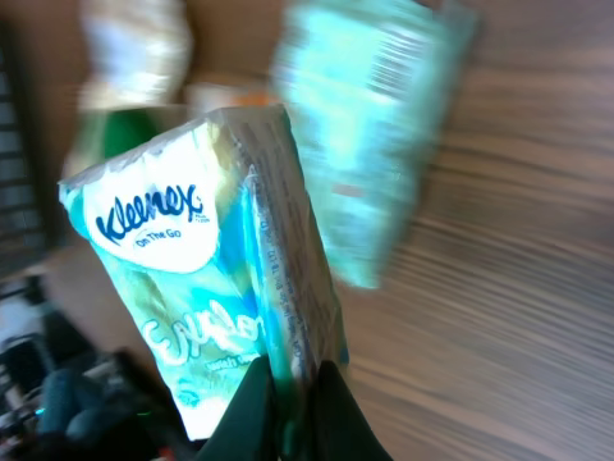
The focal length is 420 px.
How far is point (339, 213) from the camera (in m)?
0.196
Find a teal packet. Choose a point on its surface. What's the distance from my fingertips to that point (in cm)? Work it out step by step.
Where the fingertips would meet: at (305, 380), depth ≈ 9.5 cm
Teal packet: at (191, 215), depth ≈ 8.4 cm
Forward = object depth − fingertip depth = 8.4 − 9.5 = -1.1 cm
Right of the fingertips ≈ -2.3 cm
Down from the fingertips ≈ -3.7 cm
Distance = √(forward² + right² + down²) = √((-1.1)² + (-2.3)² + (-3.7)²) = 4.5 cm
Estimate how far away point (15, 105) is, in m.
0.543
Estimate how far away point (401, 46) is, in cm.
16.0
